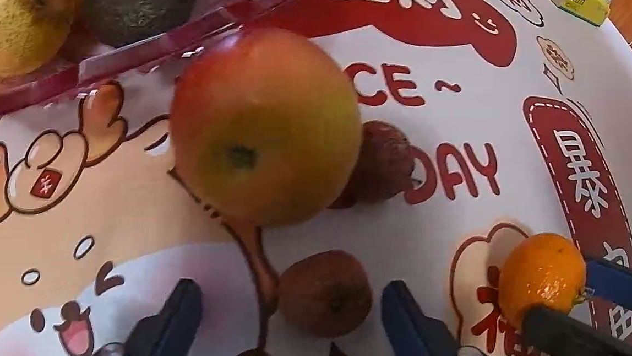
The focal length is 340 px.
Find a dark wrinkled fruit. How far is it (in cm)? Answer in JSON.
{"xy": [323, 295], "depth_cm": 10.5}
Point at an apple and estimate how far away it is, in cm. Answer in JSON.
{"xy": [266, 126], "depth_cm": 9.5}
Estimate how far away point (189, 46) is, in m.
0.09
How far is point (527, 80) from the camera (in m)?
0.20
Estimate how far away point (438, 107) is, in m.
0.18
